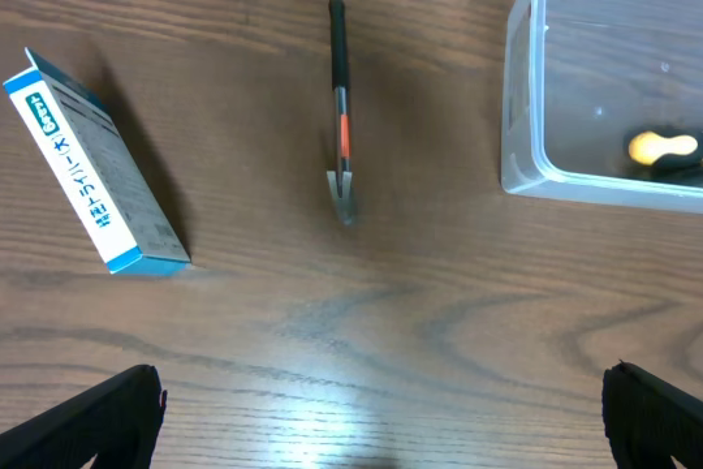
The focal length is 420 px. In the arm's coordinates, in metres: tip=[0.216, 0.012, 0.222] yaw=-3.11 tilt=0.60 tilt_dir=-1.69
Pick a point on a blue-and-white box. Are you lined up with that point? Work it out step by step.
Blue-and-white box: at (61, 111)
Where the gripper would land if it went straight down: (363, 320)
Offset right in the image ≈ -0.183 m
Offset up in the image ≈ 0.127 m
Image right, in the arm's axes = (cos(yaw), sin(yaw)) = (cos(-3.11), sin(-3.11)) = (-1.000, -0.032)
Image up, in the arm's axes = (-sin(yaw), cos(yaw)) = (0.032, -1.000)
Move = offset right · image right + offset up · image up = -0.183 · (-1.000, -0.032) + 0.127 · (0.032, -1.000) = (0.187, -0.121) m
New position = tip + move = (0.216, 0.012) + (0.187, -0.121) = (0.403, -0.109) m
Distance to move = √(0.187² + (-0.121)²) = 0.223 m
Lined up (within 0.02 m)? 0.223 ≥ 0.02, so no
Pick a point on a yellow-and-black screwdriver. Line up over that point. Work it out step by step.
Yellow-and-black screwdriver: at (675, 151)
Where the gripper would land if it went straight down: (363, 320)
Offset right in the image ≈ 0.254 m
Offset up in the image ≈ 0.139 m
Image right, in the arm's axes = (cos(yaw), sin(yaw)) = (cos(-3.11), sin(-3.11)) = (-1.000, -0.032)
Image up, in the arm's axes = (-sin(yaw), cos(yaw)) = (0.032, -1.000)
Move = offset right · image right + offset up · image up = 0.254 · (-1.000, -0.032) + 0.139 · (0.032, -1.000) = (-0.250, -0.147) m
New position = tip + move = (0.216, 0.012) + (-0.250, -0.147) = (-0.034, -0.135) m
Distance to move = √((-0.250)² + (-0.147)²) = 0.290 m
Lined up before the move (within 0.02 m)? 0.290 ≥ 0.02, so no
